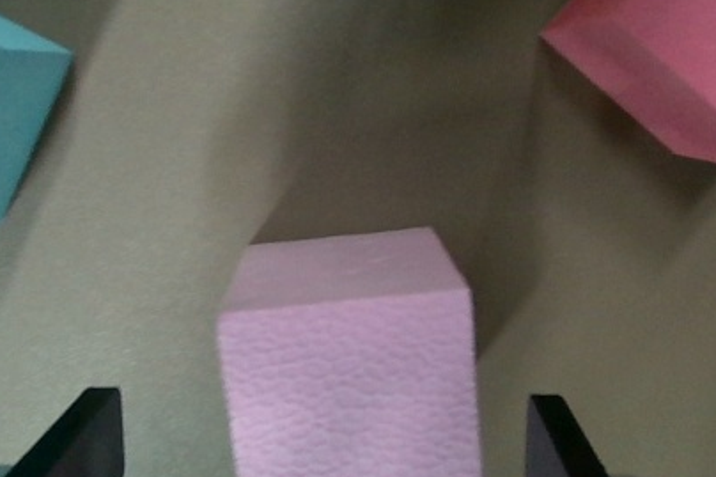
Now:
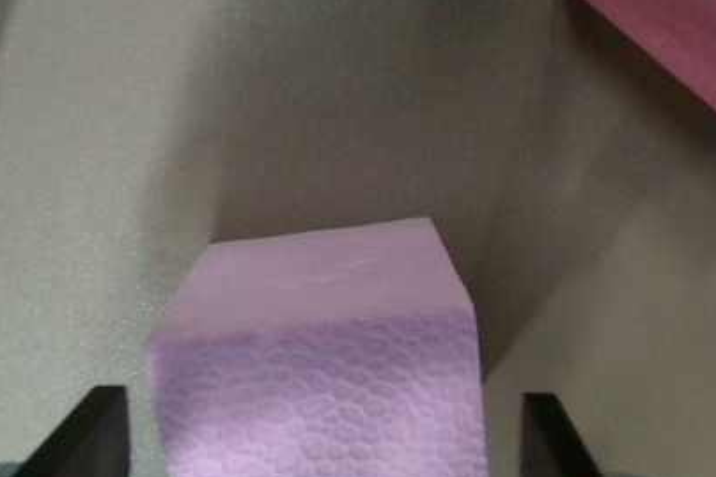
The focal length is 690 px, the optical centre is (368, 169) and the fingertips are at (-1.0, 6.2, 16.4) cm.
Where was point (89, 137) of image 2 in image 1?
[153, 153]
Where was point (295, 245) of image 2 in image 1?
[323, 246]
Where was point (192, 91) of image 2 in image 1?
[240, 118]
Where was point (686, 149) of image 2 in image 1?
[642, 175]
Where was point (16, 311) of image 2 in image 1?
[83, 297]
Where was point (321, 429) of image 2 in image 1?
[350, 384]
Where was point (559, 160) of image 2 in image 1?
[538, 182]
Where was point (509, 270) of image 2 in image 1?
[496, 271]
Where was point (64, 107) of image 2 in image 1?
[133, 128]
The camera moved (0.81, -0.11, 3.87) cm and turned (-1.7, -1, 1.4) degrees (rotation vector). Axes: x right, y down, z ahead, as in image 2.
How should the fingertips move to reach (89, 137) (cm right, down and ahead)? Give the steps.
In image 1: (153, 153)
Lens distortion: small
Corrected for the turn = (153, 153) rotated by (1.7, 1, -1.4) degrees = (165, 138)
Shift in x = 165 - 89 = 76 px
Pixels from centre = 165 - 368 = -203 px
Depth = (focal length * move right - pixels from centre * move ahead) / shift = (690 * 0.81 - (-203) * 3.87) / 76 = (558.9 - (-785.61)) / 76 = 1344.51 / 76 = 17.7 cm
Right of the camera = (x - centre x) * depth / focal length = (89 - 368) * 17.7 / 690 = -7.2 cm
Down from the camera = (y - centre y) * depth / focal length = (137 - 169) * 17.7 / 690 = -0.8 cm
From the fingertips = (right, down, depth) - fingertips = (-7.2, -0.8, 17.7) - (-1.0, 6.2, 16.4) = (-6.2, -7.0, 1.3) cm
Would the fingertips close on that exact spot? no
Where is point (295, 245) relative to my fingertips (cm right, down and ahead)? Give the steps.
In image 1: (323, 246)
Lens distortion: small
Corrected for the turn = (323, 246) rotated by (1.7, 1, -1.4) degrees = (337, 226)
Shift in x = 337 - 295 = 42 px
Pixels from centre = 337 - 368 = -31 px
Depth = (focal length * move right - pixels from centre * move ahead) / shift = (690 * 0.81 - (-31) * 3.87) / 42 = (558.9 - (-119.97)) / 42 = 678.87 / 42 = 16.2 cm
Right of the camera = (x - centre x) * depth / focal length = (295 - 368) * 16.2 / 690 = -1.7 cm
Down from the camera = (y - centre y) * depth / focal length = (245 - 169) * 16.2 / 690 = 1.8 cm
From the fingertips = (right, down, depth) - fingertips = (-1.7, 1.8, 16.2) - (-1.0, 6.2, 16.4) = (-0.7, -4.4, -0.2) cm
Would the fingertips close on that exact spot? no
